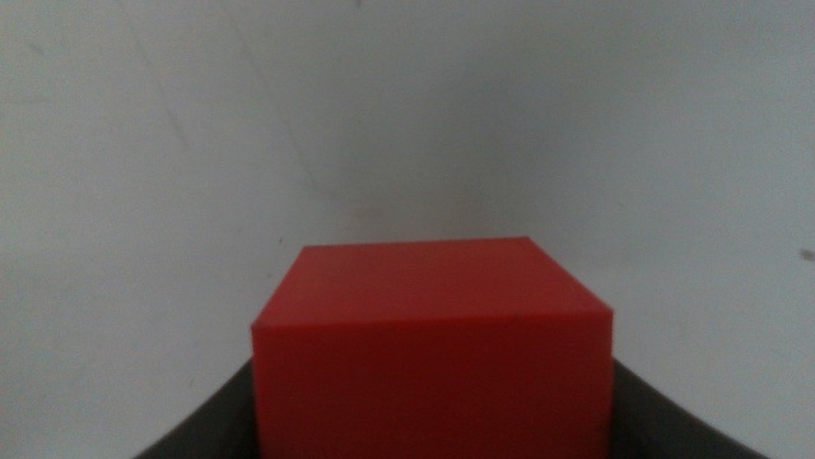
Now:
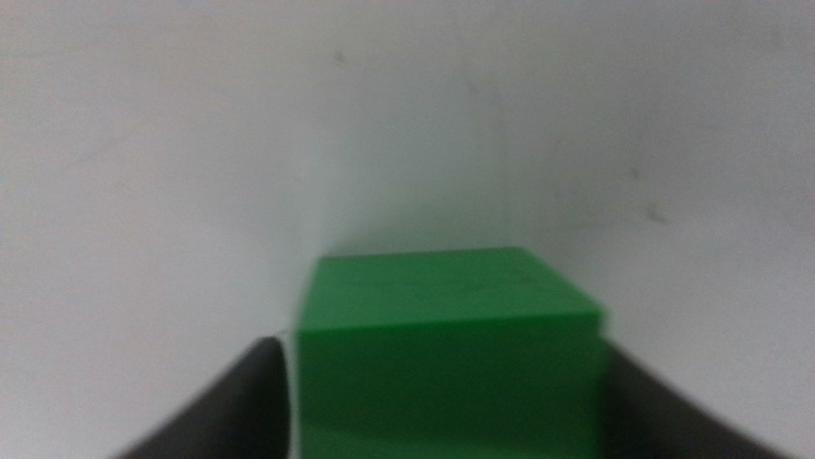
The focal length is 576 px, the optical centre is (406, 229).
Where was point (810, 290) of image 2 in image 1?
[142, 383]
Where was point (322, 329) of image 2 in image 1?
moved
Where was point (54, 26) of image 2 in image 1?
out of view
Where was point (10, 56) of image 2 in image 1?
out of view
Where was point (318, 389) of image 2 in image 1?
moved
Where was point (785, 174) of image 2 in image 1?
[66, 296]
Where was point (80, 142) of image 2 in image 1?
out of view
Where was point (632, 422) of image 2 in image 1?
on the gripper
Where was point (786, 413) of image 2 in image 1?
out of view
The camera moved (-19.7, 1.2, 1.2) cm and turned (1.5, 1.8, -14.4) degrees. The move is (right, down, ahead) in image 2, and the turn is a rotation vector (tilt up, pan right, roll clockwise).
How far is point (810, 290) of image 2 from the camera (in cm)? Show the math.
In image 1: (142, 383)
Lens distortion: small
Without the rotation = (142, 383) rotated by (-1.5, -1.8, 14.4) degrees = (86, 327)
Parallax in x = 86 - 810 = -724 px
Pixels from centre = 86 - 406 = -320 px
Depth = (focal length * move right - pixels from centre * move ahead) / parallax = (576 * (-19.7) - (-320) * 1.2) / (-724) = (-11347.2 - (-384)) / (-724) = -10963.2 / (-724) = 15.1 cm
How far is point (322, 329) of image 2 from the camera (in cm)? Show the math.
In image 1: it moved, so can't triangulate
Depth by eye: about 9.4 cm
